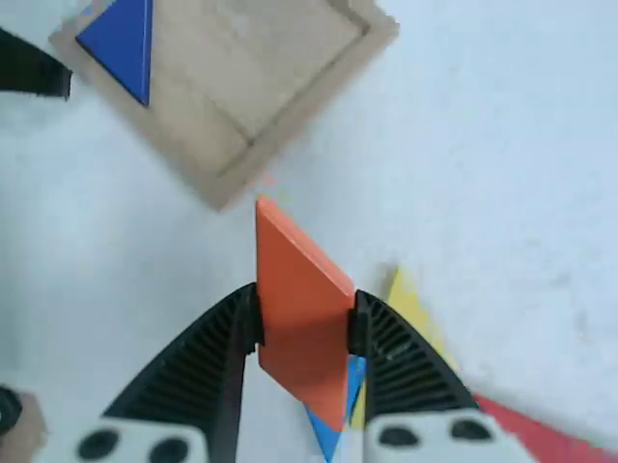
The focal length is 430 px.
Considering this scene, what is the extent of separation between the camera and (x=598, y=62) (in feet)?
0.682

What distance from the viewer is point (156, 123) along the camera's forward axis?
0.653ft

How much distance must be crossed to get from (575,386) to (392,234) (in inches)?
3.94

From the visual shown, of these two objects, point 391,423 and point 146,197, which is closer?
point 391,423

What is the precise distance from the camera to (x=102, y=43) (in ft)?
0.657

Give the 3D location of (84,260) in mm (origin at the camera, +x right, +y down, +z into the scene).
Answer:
(-102, 13, 190)

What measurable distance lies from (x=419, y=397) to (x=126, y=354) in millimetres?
144

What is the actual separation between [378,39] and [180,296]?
150 millimetres

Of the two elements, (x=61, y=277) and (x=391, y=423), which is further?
(x=61, y=277)

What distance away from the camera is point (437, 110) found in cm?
20.3

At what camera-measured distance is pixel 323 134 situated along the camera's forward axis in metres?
0.200

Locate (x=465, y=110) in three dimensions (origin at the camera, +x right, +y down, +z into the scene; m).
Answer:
(0.068, -0.057, 0.203)

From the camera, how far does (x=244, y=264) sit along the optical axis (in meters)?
0.190

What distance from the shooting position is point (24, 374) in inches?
7.18

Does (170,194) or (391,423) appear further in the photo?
(170,194)

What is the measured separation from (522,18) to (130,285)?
0.221 metres

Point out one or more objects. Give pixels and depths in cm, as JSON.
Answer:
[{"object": "square wooden tray", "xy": [242, 78], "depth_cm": 20.3}]

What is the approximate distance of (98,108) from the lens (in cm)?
20.1
